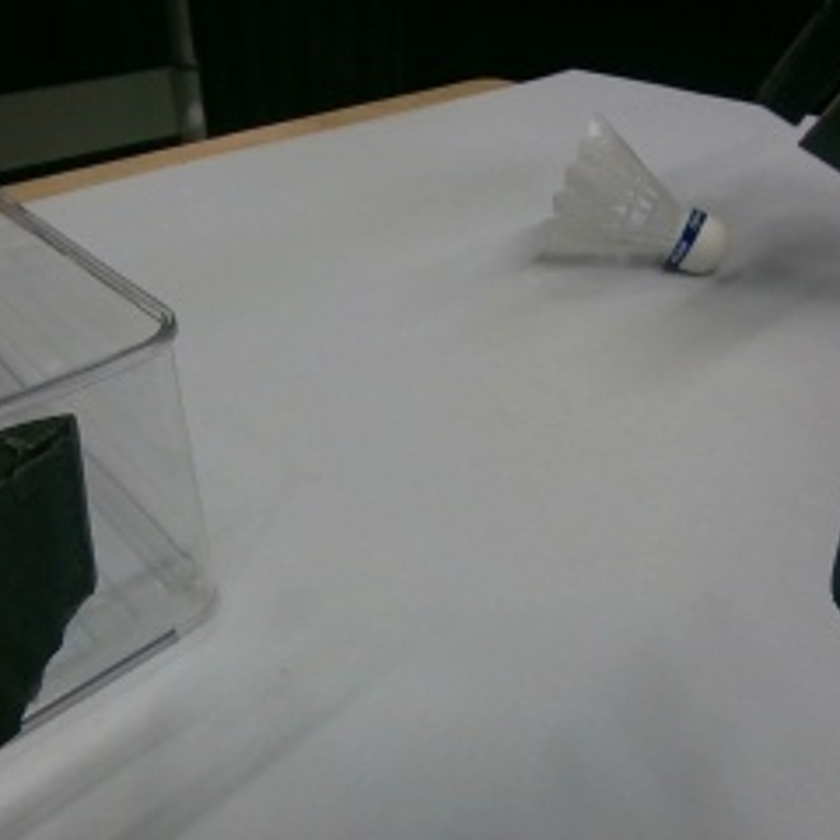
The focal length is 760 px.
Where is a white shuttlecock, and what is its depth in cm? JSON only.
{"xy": [621, 218], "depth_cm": 33.7}
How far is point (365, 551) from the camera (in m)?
0.20
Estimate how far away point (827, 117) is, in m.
0.26
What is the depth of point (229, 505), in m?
0.22
